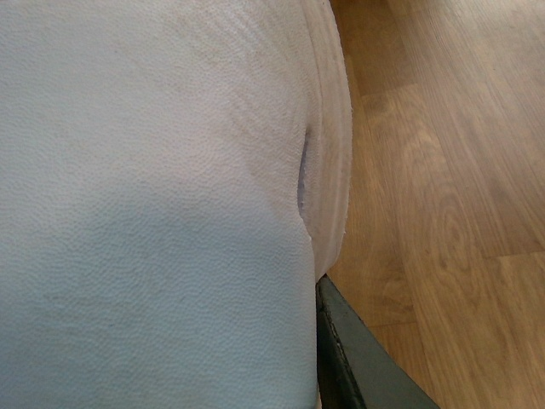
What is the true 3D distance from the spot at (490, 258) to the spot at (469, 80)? 29 cm
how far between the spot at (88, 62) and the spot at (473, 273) 45 cm
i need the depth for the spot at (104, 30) 7 cm
